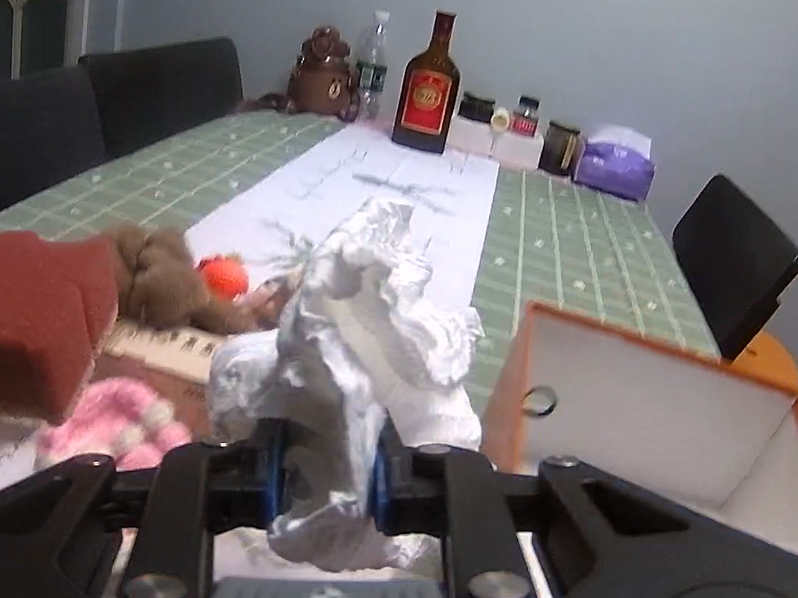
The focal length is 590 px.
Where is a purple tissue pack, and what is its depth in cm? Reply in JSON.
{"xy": [616, 163], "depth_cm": 98.8}
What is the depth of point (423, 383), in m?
0.114
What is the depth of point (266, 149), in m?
0.878
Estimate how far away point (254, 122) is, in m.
1.008
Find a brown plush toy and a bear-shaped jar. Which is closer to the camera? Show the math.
Brown plush toy: at (174, 277), depth ≈ 31.7 cm
Bear-shaped jar: at (326, 75), depth ≈ 108.7 cm
Depths: 31.7 < 108.7
Answer: brown plush toy
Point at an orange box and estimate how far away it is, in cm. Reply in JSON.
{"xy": [674, 418], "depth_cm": 33.2}
